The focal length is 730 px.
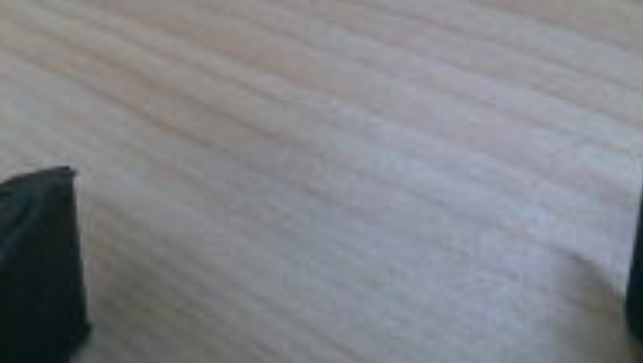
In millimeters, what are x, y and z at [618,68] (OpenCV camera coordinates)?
(50, -19, 123)

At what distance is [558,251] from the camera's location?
0.108 metres

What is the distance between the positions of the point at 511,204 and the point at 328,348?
0.036m

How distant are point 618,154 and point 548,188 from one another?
0.044 ft

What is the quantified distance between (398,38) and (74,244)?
0.220 ft

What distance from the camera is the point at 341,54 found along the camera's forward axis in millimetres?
123

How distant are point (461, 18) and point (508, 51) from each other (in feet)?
0.033

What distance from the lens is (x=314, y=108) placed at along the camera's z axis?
0.118m

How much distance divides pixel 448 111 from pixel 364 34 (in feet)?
0.066

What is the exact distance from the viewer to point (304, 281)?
105 millimetres

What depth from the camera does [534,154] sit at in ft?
0.378

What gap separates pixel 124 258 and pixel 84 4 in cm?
4.9

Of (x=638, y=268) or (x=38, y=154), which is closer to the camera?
(x=638, y=268)

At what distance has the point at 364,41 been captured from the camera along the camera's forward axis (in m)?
0.124

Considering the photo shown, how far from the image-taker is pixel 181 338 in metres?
0.100

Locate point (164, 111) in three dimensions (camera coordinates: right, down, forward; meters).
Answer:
(-0.026, -0.011, 0.117)

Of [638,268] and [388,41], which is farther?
[388,41]

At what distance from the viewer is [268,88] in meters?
0.119

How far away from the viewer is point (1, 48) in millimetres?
122

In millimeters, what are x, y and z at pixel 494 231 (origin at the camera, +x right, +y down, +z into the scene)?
(26, 7, 109)
